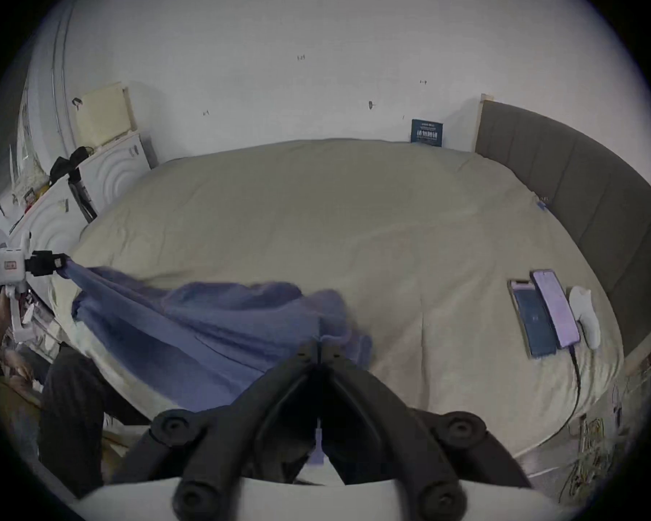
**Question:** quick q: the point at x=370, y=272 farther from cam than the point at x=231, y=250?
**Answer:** nope

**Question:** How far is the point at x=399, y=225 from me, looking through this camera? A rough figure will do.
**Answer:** The camera is 37 centimeters from the point at x=399, y=225.

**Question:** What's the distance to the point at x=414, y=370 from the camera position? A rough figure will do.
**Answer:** Close to 20 centimeters.

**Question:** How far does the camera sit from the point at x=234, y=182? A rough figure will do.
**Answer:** It's 58 centimeters away.

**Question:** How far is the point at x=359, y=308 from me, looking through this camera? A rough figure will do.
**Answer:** Close to 26 centimeters.

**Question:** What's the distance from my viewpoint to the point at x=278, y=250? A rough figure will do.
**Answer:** The camera is 35 centimeters from the point at x=278, y=250.

